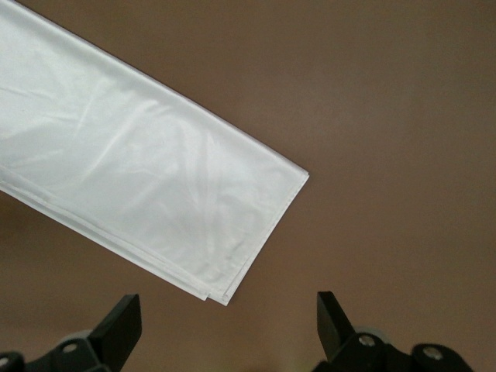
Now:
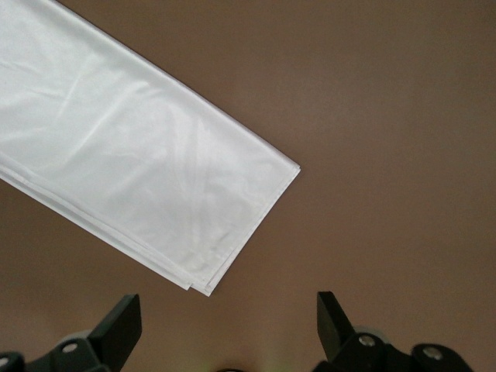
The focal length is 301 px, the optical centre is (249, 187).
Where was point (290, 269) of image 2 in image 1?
[305, 274]
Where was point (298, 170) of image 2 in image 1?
[307, 177]
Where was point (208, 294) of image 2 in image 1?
[225, 304]
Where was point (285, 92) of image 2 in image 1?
[290, 102]
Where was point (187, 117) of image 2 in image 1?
[196, 131]
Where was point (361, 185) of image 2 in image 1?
[370, 187]
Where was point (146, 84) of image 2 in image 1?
[156, 103]
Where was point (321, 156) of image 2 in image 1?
[328, 161]
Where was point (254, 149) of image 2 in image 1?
[263, 158]
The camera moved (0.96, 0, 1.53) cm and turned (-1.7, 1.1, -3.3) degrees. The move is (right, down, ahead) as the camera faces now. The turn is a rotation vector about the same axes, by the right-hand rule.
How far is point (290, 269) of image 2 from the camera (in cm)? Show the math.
Match in image 1: (305, 274)
Lens distortion: small
Without the rotation = (305, 274) rotated by (1.7, -1.1, 3.3) degrees = (294, 267)
Disparity in x = 294 - 290 = 4 px, too small to triangulate
Depth ≈ 64.5 cm
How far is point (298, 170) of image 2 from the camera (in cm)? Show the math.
Match in image 1: (307, 177)
Lens distortion: small
Without the rotation = (307, 177) rotated by (1.7, -1.1, 3.3) degrees = (302, 171)
Disparity in x = 302 - 298 = 4 px, too small to triangulate
Depth ≈ 60.0 cm
